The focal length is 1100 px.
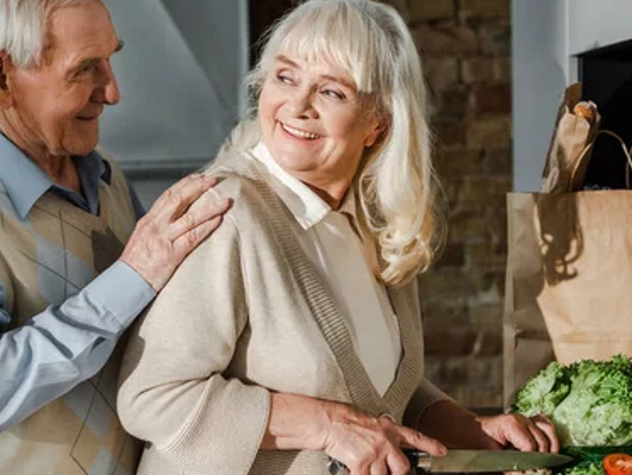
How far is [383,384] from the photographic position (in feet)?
4.87

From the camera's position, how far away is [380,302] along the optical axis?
1.53 metres

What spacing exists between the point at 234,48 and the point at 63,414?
4.20ft

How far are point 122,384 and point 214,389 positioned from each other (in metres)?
0.13

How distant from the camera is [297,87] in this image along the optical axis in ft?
4.74

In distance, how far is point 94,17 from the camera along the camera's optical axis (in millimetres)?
1472

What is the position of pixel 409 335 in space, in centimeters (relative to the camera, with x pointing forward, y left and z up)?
(155, -13, -14)

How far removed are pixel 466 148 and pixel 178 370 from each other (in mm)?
1768

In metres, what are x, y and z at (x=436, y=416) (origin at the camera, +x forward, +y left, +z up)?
(1.64, -0.18, -0.27)

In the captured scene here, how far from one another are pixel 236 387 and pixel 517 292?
22.8 inches

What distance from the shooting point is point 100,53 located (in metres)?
1.48

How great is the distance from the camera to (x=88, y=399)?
1.45 metres

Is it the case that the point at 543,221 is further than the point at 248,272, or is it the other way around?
the point at 543,221

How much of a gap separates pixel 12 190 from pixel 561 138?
0.81m

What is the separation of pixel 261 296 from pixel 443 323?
5.51 ft

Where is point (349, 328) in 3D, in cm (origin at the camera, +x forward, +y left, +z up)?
(145, -4, -12)

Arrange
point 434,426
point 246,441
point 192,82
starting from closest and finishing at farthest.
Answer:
point 246,441 < point 434,426 < point 192,82

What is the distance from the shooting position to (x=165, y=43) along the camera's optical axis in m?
2.51

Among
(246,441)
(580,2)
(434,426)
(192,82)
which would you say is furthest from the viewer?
(192,82)

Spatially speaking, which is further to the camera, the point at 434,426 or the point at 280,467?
the point at 434,426

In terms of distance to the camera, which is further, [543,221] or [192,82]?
[192,82]

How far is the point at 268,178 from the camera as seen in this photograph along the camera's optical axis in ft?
4.81

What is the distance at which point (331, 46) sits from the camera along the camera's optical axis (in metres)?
1.44
